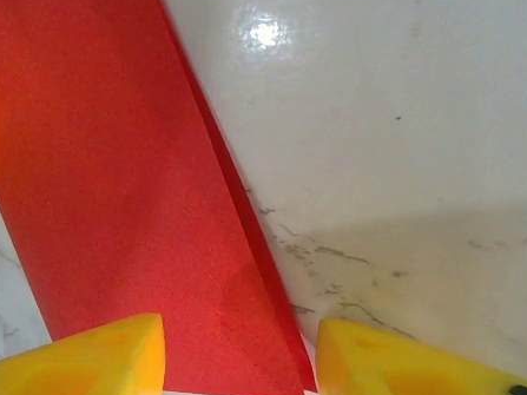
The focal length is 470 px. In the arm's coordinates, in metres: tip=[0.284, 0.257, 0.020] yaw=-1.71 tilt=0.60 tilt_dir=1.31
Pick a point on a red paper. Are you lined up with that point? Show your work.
Red paper: pixel (93, 139)
Spot straight below the gripper: (263, 317)
Error right in the picture ≈ -0.048 m
Error up in the picture ≈ 0.032 m
Picture right, in the arm's axes = (cos(yaw), sin(yaw)) = (cos(-1.71), sin(-1.71)) = (-0.139, -0.990)
Picture up, in the arm's axes = (-sin(yaw), cos(yaw)) = (0.990, -0.139)
Move = error right × picture right + error up × picture up = -0.048 × (-0.139, -0.990) + 0.032 × (0.990, -0.139) = (0.038, 0.043) m
New position = tip + move = (0.284, 0.257) + (0.038, 0.043) = (0.322, 0.300) m
Length of the move = √(0.038² + 0.043²) = 0.057 m
Lined up (within 0.02 m)? 0.057 ≥ 0.02, so no
